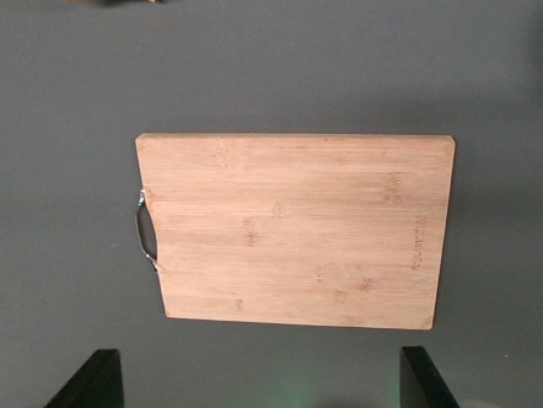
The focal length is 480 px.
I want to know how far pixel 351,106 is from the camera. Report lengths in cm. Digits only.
47.6

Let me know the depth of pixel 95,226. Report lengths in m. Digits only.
0.580

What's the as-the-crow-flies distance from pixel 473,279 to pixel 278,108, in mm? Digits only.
297

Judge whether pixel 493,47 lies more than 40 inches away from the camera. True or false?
False.

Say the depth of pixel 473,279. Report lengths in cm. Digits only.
53.9

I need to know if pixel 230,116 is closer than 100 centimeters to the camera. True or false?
True.

